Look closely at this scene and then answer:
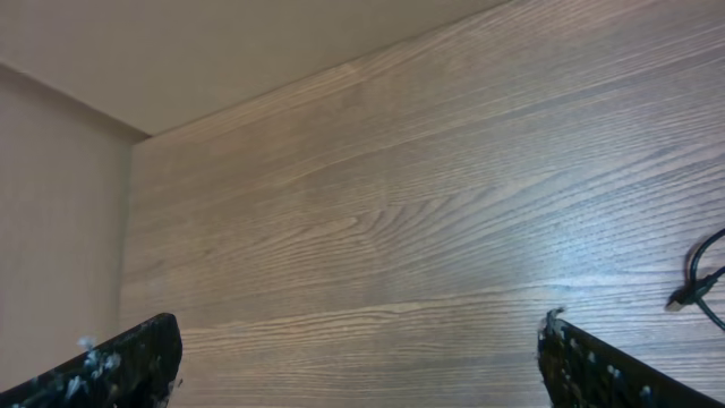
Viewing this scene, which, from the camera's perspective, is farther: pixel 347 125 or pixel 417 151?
pixel 347 125

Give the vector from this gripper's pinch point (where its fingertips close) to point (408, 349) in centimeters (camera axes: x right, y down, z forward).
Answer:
(5.4, 14.1, 34.7)

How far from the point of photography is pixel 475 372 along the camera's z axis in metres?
0.409

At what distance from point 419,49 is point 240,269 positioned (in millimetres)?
427

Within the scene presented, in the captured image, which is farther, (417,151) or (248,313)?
(248,313)

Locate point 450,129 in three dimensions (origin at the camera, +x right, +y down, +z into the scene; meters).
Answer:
(0.115, -0.101, 0.493)

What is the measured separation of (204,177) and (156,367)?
0.613m

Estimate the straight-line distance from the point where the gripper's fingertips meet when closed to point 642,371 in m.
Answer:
0.059

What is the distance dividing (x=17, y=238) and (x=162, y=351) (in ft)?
2.185

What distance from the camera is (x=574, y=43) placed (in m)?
0.458

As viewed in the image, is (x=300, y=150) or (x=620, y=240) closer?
(x=620, y=240)

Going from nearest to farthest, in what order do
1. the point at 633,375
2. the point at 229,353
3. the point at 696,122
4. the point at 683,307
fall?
the point at 633,375 → the point at 683,307 → the point at 696,122 → the point at 229,353

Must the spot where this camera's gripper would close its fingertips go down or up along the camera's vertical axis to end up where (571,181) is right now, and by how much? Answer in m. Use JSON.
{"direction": "up", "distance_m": 0.060}

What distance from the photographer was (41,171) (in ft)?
1.960

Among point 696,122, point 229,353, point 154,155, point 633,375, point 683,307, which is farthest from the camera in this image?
point 154,155

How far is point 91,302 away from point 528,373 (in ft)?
2.235

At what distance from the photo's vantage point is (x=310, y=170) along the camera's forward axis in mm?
563

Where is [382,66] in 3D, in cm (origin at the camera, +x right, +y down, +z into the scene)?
(2.7, -21.1, 56.1)

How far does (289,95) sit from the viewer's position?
2.028 ft

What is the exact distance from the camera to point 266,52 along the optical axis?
55.5 centimetres

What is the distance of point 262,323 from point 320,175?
23.1 cm

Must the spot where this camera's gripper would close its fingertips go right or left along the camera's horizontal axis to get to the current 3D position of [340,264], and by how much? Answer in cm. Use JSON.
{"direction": "left", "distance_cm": 3.2}

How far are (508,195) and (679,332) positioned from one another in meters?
0.209

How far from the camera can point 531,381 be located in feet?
1.269

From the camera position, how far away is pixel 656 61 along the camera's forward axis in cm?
41.8

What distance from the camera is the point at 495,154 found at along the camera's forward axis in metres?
0.462

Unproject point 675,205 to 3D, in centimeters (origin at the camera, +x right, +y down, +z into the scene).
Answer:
(32.2, 0.1, 37.7)
